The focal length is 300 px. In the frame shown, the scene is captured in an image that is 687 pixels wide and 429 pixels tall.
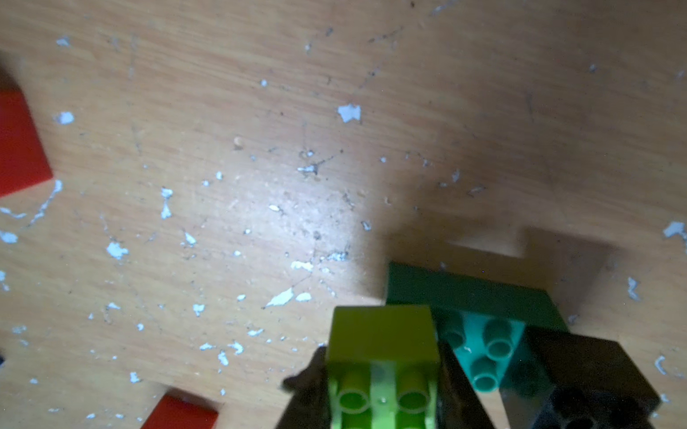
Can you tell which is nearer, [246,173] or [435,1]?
[435,1]

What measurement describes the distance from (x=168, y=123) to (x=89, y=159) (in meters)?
0.038

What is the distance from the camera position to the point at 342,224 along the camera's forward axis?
0.373 ft

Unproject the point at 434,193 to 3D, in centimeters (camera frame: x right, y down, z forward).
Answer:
(3.2, -0.7, 10.2)

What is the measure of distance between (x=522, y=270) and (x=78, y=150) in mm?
172

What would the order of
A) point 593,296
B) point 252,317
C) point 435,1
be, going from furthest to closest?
point 252,317
point 593,296
point 435,1

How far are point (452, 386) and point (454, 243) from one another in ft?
0.164

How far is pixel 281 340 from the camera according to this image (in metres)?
0.146

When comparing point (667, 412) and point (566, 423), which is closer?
point (566, 423)

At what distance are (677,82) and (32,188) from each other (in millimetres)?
229

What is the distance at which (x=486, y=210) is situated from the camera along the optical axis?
0.331 ft

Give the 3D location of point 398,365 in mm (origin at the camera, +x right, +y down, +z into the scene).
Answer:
(15, 36, 79)

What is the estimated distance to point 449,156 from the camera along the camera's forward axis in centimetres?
9.5

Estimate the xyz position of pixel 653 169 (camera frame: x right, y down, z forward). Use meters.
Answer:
(0.099, -0.013, 0.085)

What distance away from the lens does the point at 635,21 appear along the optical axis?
0.230 ft

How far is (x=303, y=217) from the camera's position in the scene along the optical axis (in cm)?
11.6

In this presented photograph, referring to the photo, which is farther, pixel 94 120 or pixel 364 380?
pixel 94 120

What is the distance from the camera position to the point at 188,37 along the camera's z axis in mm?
95

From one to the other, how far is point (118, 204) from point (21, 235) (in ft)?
0.176

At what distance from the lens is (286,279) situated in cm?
13.0

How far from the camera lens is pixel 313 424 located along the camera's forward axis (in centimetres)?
7.0

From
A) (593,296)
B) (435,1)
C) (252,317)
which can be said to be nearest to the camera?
(435,1)

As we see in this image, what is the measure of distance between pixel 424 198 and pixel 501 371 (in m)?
0.064
